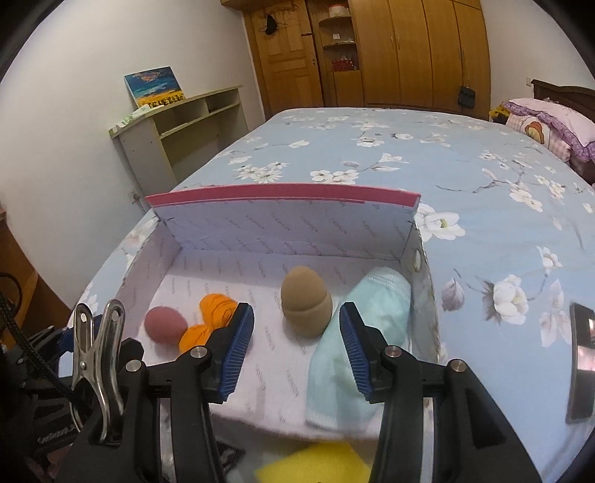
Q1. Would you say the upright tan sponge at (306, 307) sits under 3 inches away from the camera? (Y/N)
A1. N

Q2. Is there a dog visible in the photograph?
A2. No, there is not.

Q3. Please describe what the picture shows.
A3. The picture shows a black gripper in front of an open box holding several small soft-looking items and a folded cloth-like item, set against a large flower-patterned surface in a bedroom with wooden cupboards behind it.

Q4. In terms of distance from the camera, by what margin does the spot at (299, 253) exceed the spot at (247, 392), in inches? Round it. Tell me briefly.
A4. Approximately 3 inches.

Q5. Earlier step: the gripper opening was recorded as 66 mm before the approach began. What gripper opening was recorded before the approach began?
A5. The recorded gripper opening was 66 mm.

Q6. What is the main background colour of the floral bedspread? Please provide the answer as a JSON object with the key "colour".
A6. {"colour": "light blue"}

